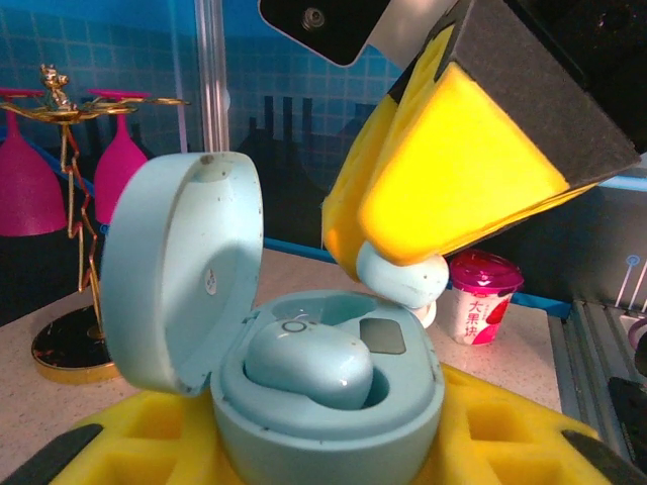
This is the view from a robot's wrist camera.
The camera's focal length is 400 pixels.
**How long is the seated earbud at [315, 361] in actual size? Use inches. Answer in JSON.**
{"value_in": 0.8}

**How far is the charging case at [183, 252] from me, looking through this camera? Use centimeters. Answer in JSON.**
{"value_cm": 7.1}

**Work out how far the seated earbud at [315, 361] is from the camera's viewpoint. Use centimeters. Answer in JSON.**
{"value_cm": 5.7}

